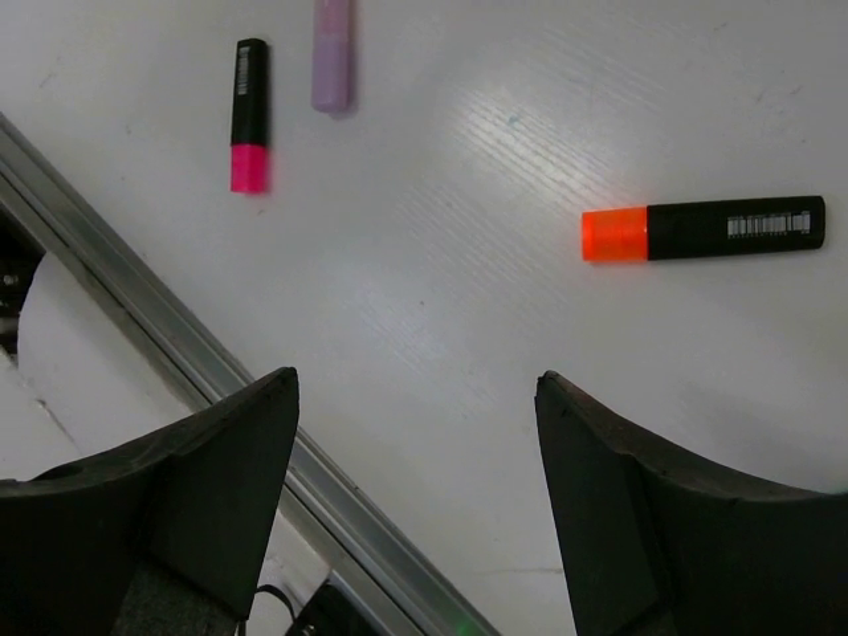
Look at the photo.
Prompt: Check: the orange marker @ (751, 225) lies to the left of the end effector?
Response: no

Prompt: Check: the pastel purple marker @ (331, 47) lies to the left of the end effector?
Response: yes

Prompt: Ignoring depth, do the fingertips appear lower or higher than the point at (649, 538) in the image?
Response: higher

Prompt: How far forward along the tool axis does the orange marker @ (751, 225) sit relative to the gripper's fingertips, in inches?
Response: ~4.0 inches

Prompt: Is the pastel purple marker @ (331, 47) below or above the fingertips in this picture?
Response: above

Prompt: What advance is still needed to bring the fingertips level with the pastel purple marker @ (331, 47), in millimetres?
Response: ~258 millimetres

